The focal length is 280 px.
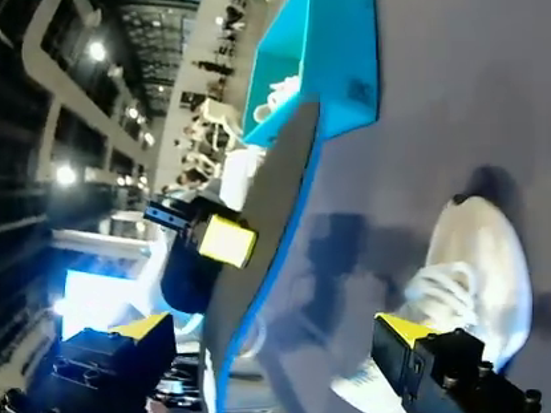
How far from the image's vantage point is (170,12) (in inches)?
216.53

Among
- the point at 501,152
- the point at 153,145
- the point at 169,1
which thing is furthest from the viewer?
the point at 153,145

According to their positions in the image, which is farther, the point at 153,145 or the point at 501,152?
the point at 153,145

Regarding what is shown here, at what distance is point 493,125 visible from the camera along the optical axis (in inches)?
8.61

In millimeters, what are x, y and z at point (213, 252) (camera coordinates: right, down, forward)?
(-41, 30, 177)

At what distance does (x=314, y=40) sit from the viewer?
0.371 meters

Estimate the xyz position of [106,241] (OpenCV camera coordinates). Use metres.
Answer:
(-4.015, 0.792, 5.756)

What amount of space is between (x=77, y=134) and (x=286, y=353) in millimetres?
7417

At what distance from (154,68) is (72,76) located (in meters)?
2.488

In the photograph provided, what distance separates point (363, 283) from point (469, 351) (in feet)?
1.168

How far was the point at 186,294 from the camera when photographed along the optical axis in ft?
0.798

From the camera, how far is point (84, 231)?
5972 millimetres

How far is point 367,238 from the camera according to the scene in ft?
1.353

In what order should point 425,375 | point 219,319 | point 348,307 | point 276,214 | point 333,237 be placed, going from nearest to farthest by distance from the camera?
point 425,375 < point 276,214 < point 219,319 < point 348,307 < point 333,237

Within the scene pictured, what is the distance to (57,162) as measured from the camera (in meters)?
5.159

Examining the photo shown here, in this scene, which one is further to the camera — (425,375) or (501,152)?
(501,152)

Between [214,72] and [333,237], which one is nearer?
[333,237]

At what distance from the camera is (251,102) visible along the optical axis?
71.8 cm

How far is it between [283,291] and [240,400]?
1.066 meters

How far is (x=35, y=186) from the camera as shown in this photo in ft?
15.102

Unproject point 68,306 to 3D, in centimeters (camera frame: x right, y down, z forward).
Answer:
(-144.0, 67.6, 145.6)

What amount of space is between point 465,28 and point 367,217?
318 mm

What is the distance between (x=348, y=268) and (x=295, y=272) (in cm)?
21.3
